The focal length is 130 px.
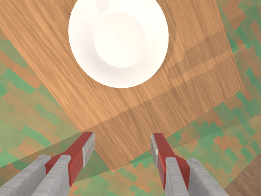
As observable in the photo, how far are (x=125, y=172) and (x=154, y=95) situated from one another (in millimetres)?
192

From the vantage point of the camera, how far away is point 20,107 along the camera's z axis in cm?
24.0

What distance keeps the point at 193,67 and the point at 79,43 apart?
0.770 feet

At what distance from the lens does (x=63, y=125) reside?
260 mm

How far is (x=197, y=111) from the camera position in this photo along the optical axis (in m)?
0.308

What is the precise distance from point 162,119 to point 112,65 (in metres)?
0.160

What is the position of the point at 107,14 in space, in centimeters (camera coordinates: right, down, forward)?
(-4.0, -14.8, 23.2)

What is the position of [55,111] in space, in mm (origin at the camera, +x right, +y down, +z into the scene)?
(-146, 26, 252)

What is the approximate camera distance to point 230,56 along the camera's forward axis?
0.971ft

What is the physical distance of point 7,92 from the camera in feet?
0.761

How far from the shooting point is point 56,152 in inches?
10.55

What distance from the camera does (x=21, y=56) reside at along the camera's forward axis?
0.225 meters

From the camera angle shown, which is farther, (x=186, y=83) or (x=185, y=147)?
(x=185, y=147)

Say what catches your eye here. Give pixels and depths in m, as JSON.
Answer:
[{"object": "plate", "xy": [118, 39], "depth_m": 0.243}]

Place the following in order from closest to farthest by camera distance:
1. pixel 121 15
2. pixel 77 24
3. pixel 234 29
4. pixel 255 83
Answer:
pixel 77 24 < pixel 121 15 < pixel 234 29 < pixel 255 83

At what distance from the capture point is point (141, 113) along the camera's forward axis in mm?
284

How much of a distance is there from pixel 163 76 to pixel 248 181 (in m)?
1.935

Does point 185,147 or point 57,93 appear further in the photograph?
point 185,147
